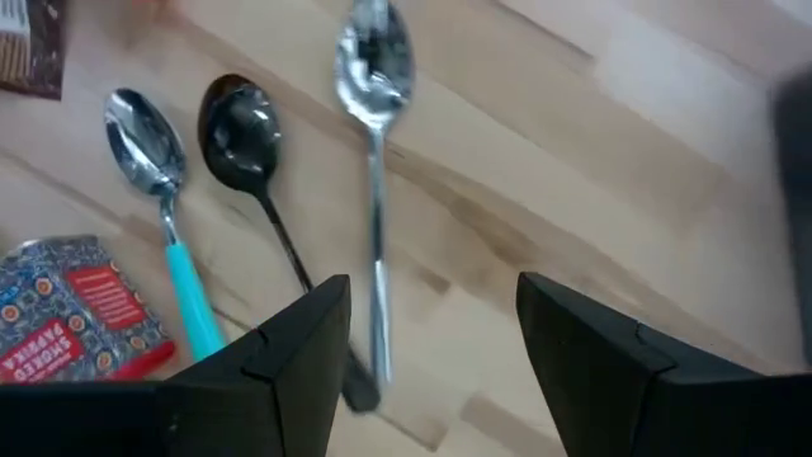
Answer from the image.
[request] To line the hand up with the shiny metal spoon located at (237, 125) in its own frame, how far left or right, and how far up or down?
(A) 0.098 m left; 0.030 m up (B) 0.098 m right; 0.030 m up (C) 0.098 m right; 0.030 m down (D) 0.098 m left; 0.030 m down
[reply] (A)
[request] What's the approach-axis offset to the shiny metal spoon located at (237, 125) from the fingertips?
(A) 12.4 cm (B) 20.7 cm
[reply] (A)
